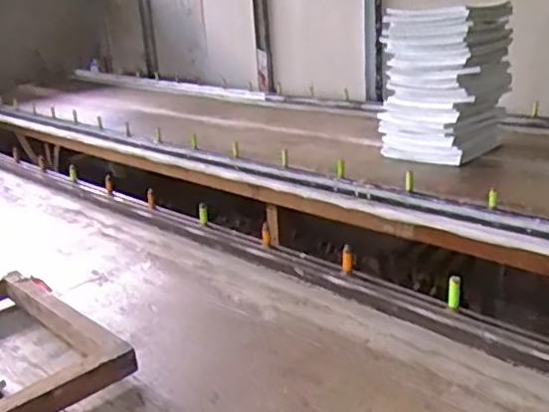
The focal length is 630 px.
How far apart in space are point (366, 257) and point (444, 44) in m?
0.765

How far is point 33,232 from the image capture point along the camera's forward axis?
1.431 metres

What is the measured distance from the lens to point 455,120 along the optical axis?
62.98 inches

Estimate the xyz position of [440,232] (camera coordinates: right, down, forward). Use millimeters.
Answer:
(339, 54, 1301)

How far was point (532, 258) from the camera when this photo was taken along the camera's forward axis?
1.193 m

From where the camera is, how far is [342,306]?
0.981m

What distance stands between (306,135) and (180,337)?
47.79 inches

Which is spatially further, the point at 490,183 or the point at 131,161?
the point at 131,161

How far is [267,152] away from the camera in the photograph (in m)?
1.949

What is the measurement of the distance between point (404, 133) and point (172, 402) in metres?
1.150

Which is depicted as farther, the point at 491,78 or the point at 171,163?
the point at 171,163

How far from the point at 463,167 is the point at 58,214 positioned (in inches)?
40.18

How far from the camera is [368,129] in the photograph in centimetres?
207.3

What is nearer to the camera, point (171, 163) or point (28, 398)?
point (28, 398)

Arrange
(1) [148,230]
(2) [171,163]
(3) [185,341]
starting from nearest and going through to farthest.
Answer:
(3) [185,341] → (1) [148,230] → (2) [171,163]

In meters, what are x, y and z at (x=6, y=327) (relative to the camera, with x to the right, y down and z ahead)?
(-0.430, 0.195, 0.988)

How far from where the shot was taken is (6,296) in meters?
1.042

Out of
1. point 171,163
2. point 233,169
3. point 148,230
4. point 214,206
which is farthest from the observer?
point 214,206

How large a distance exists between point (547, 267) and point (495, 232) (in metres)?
0.109

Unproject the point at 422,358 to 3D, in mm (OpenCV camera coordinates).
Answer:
(194, 201, 836)

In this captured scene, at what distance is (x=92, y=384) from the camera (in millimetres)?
785

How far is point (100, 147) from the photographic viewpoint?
2.303 meters

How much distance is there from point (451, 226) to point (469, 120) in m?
0.492
